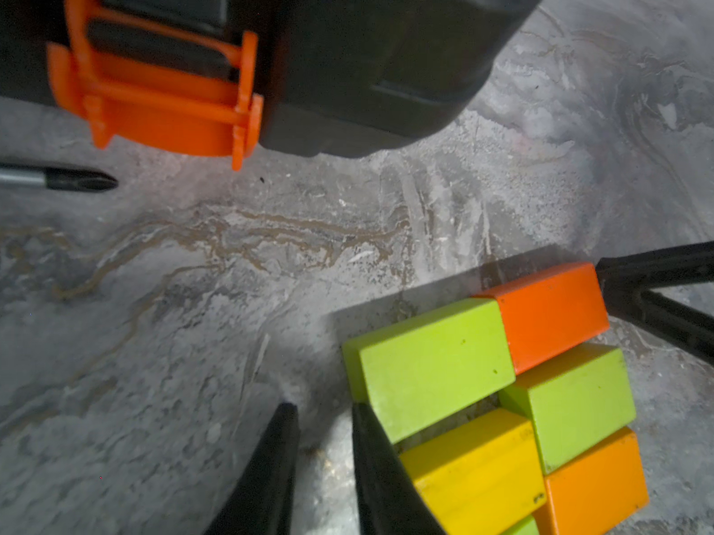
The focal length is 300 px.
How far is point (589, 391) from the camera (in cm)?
11.9
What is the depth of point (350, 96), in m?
0.068
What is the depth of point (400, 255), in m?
0.116
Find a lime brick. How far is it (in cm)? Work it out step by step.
Location: (433, 364)
Edge pixels: (352, 398), (508, 343)
Span in pixels = sqrt((508 - 352)^2 + (398 - 343)^2) = 165 px
Real span ≈ 6.0 cm
Depth = focal length * real span / span in pixels = 300 * 6.0 / 165 = 10.9 cm
